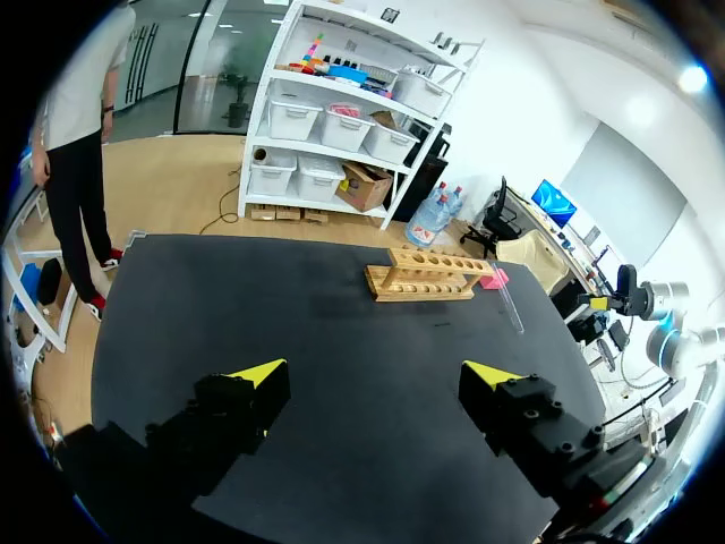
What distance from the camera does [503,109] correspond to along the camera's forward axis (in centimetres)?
168.8

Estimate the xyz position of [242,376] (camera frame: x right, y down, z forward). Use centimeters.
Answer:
(-5.3, 4.0, 8.0)

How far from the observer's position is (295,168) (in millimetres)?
1333

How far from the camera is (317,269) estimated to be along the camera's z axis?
37.7 centimetres

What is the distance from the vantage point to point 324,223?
1.744 m

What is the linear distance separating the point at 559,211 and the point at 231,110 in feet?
13.486

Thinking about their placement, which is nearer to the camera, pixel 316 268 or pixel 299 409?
pixel 299 409

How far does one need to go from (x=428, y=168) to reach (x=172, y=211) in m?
2.031

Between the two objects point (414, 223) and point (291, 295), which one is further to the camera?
point (414, 223)

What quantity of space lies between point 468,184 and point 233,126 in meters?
2.982

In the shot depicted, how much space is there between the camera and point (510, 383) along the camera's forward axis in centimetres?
7.2

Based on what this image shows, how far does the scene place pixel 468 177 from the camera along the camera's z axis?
2358mm

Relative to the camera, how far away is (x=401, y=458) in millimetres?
224

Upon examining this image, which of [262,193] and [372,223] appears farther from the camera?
[372,223]

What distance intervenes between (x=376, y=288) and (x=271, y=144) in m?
1.245

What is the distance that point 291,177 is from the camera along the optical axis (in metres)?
1.537

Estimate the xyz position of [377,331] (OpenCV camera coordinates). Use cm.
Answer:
(0.6, 8.0, 34.4)
